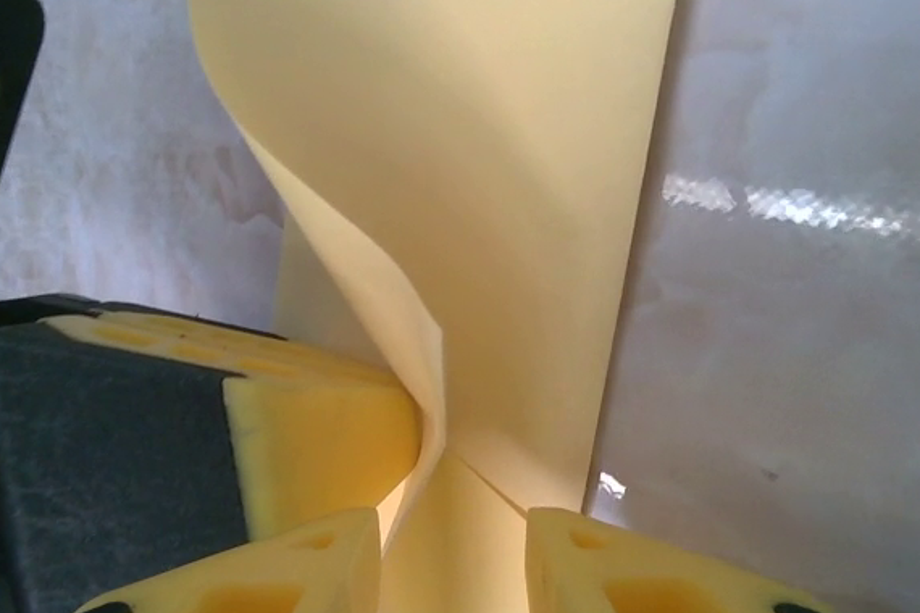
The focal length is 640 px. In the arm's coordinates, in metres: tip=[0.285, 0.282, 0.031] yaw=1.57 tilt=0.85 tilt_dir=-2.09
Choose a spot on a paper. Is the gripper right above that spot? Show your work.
Paper: at (438, 78)
Where the gripper would land: (540, 499)
Offset right in the image ≈ -0.020 m
Offset up in the image ≈ 0.073 m
Image right, in the arm's axes = (cos(yaw), sin(yaw)) = (cos(1.57), sin(1.57)) = (0.001, 1.000)
Image up, in the arm's axes = (-sin(yaw), cos(yaw)) = (-1.000, 0.001)
Move = offset right × image right + offset up × image up = -0.020 × (0.001, 1.000) + 0.073 × (-1.000, 0.001) = (-0.073, -0.020) m
New position = tip + move = (0.285, 0.282) + (-0.073, -0.020) = (0.212, 0.262) m
Distance to move = √((-0.073)² + (-0.020)²) = 0.076 m
Lined up (within 0.02 m)? 0.076 ≥ 0.02, so no
